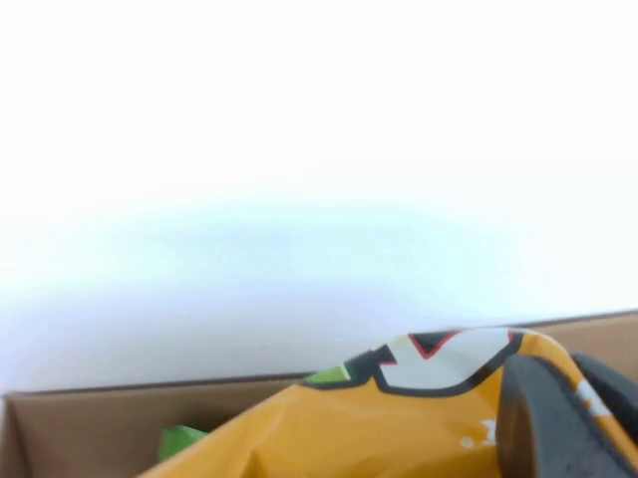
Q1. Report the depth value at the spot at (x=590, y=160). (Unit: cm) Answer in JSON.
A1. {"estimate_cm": 40.2}

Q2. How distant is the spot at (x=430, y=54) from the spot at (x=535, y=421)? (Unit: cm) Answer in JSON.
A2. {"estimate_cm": 28.7}

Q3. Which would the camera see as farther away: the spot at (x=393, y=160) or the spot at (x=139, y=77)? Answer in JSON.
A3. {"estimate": "spot at (x=393, y=160)"}

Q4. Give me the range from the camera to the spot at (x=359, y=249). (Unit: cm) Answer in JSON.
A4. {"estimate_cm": 40.4}

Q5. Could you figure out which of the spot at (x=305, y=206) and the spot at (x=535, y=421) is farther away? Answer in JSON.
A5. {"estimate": "spot at (x=305, y=206)"}

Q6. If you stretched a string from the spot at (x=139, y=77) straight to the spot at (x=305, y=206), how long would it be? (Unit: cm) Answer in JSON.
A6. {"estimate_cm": 12.1}

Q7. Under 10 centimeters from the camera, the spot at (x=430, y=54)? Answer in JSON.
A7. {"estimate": false}

